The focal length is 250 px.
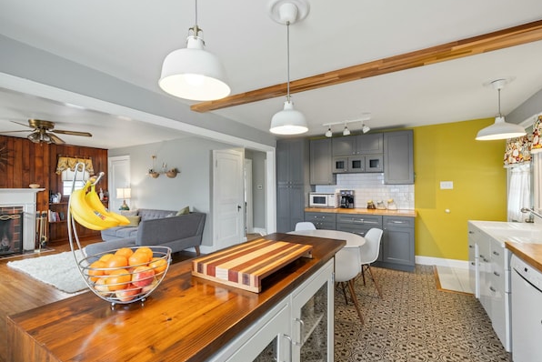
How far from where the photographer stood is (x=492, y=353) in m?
2.03

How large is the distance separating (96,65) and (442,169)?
4.89m

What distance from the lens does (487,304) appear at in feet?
7.59

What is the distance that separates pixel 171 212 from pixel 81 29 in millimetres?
4036

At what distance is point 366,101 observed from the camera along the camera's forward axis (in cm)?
319

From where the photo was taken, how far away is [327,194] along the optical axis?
486 centimetres

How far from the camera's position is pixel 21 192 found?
18.1ft

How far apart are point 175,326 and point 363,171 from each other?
4.31 m

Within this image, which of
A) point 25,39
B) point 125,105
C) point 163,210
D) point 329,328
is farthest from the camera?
point 163,210

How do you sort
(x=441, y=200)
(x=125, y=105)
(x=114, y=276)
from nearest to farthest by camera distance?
(x=114, y=276), (x=125, y=105), (x=441, y=200)

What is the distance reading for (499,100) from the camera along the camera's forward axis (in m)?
3.11

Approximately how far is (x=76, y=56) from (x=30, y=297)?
2954mm

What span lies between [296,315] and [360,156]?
153 inches

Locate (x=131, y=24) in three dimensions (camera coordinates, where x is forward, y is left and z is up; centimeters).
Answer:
(177, 95, 107)

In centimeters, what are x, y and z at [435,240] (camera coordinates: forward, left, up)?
(422, -278, -101)

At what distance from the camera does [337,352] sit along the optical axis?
81.3 inches

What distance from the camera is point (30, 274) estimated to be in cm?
396

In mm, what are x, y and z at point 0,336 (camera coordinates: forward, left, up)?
(2335, 2447, -1413)

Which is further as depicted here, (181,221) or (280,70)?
(181,221)

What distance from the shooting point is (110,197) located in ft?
23.8

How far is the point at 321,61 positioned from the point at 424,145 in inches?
121

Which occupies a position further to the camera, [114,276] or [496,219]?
[496,219]

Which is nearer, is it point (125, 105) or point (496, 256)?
point (496, 256)
